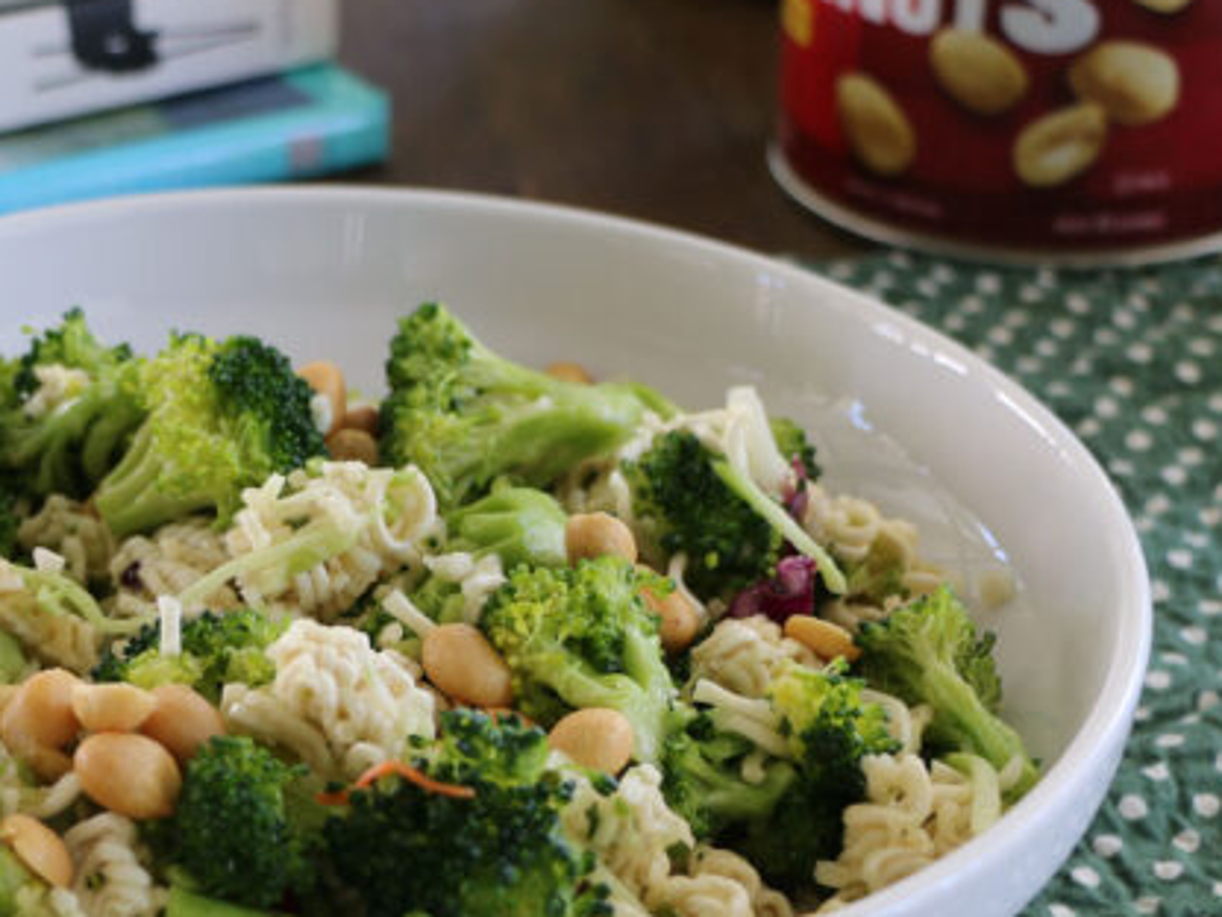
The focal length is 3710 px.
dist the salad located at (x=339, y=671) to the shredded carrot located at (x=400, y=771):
2.2 cm.
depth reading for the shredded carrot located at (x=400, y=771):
50.9 cm.
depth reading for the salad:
52.4 cm.
